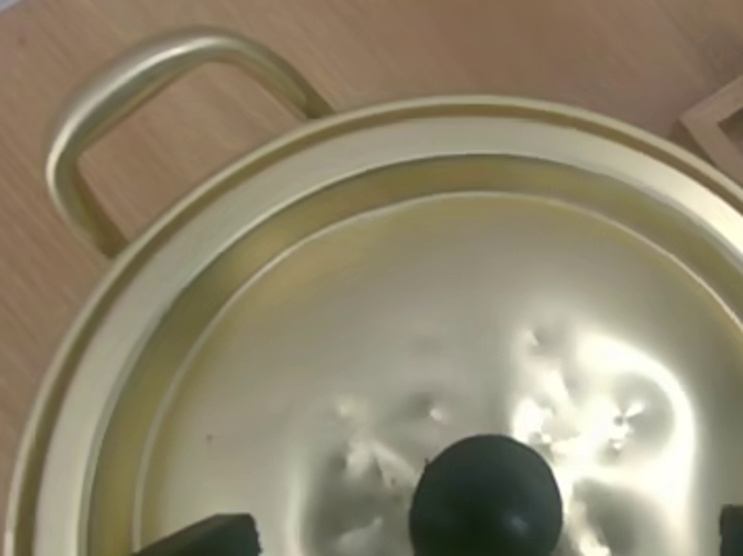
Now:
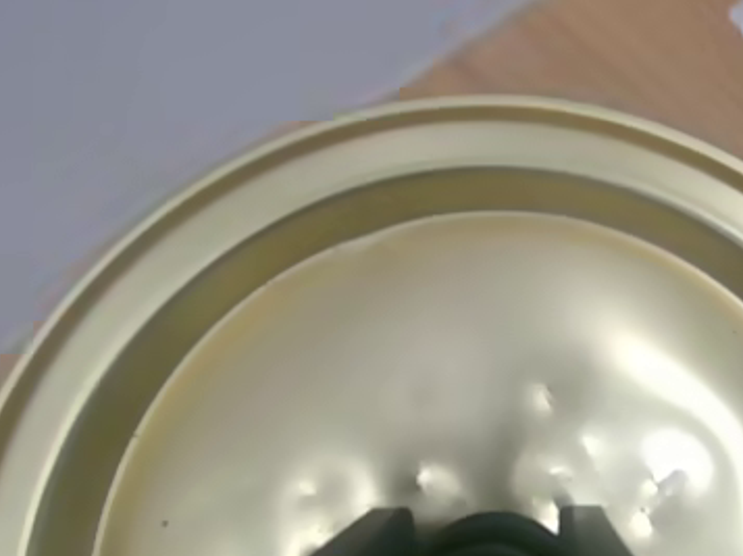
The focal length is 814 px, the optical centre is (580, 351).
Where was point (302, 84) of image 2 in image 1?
out of view
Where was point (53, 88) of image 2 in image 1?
out of view
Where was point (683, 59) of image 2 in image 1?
out of view
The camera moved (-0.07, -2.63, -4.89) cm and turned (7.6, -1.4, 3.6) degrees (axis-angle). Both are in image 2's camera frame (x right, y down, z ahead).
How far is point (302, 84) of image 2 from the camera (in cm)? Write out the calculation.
In image 1: out of view, so can't triangulate
Estimated depth ~ 32.4 cm
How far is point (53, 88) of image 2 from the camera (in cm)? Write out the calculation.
In image 1: out of view, so can't triangulate
Estimated depth ~ 32.1 cm
